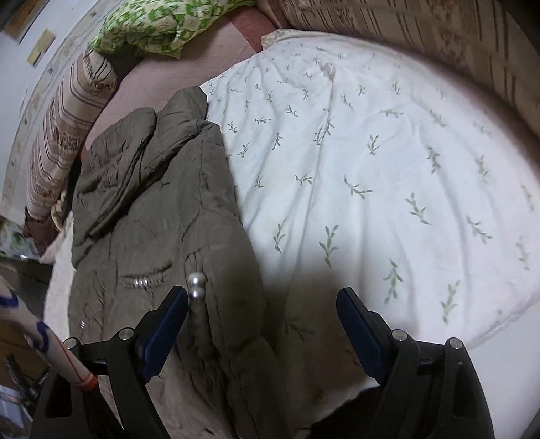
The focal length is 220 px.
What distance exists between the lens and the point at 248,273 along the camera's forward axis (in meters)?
0.143

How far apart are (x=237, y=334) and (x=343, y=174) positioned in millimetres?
144

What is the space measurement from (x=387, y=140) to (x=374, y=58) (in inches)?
7.30

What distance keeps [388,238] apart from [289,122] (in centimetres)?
18.1

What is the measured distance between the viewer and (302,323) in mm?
134

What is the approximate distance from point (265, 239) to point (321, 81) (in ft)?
0.802

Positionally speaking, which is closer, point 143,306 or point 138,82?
point 143,306

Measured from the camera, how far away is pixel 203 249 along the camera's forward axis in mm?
148

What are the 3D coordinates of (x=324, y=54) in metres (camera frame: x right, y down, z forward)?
(0.099, -0.295, 0.300)

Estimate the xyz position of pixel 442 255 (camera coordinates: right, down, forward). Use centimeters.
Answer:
(11.9, 2.3, 11.4)

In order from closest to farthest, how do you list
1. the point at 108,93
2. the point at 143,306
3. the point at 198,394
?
the point at 198,394 < the point at 143,306 < the point at 108,93

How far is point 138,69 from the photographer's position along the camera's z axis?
47.0cm

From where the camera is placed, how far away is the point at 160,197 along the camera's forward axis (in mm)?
257

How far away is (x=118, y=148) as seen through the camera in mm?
335

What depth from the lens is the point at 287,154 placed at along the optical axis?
0.730 feet

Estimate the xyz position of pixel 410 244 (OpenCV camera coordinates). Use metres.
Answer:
(0.098, 0.017, 0.129)

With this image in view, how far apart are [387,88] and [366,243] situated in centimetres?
19.3

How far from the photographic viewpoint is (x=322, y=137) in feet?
0.616

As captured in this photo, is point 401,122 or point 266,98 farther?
point 266,98

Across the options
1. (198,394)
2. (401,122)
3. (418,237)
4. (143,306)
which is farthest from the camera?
(143,306)

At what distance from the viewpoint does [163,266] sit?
19.0cm

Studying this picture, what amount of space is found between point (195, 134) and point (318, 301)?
0.922 ft
